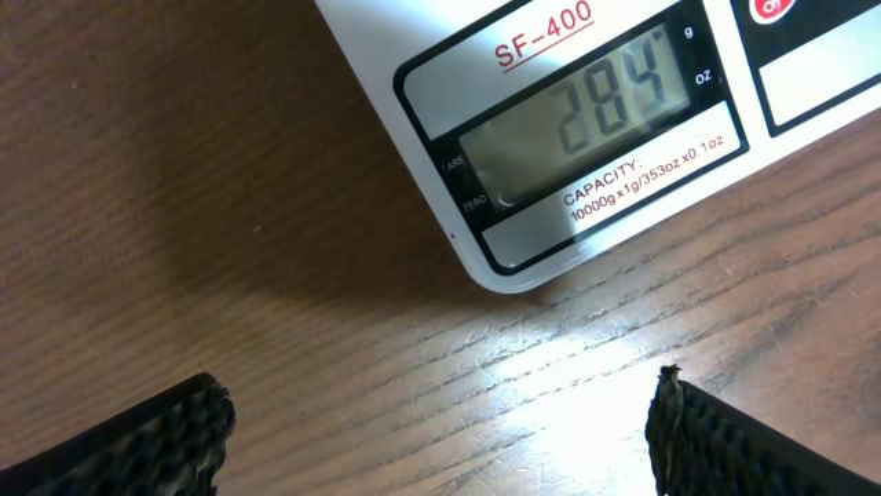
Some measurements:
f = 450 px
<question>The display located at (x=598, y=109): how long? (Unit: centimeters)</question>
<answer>5.1cm.</answer>
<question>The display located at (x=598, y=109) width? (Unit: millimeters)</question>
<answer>20mm.</answer>
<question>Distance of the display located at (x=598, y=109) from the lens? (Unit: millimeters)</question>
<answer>102mm.</answer>
